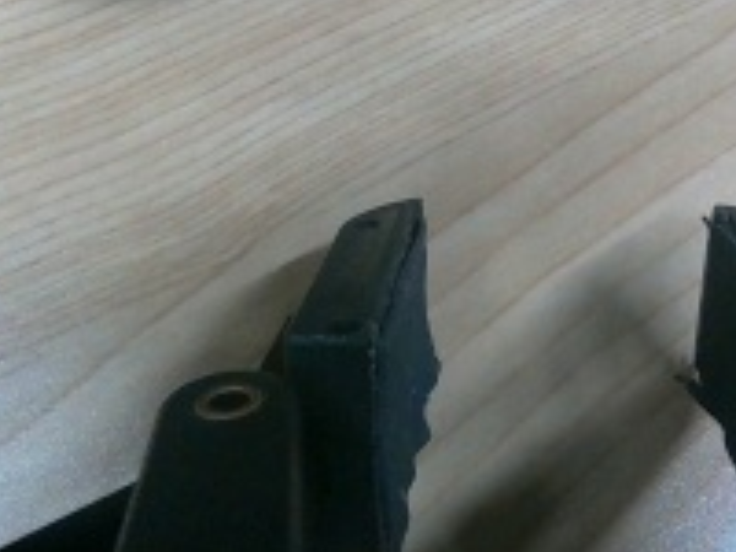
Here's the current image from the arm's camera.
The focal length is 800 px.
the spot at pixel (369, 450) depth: 7cm
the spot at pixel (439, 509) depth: 10cm
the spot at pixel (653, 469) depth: 10cm
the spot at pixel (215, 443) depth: 7cm
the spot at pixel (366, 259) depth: 8cm
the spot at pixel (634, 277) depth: 11cm
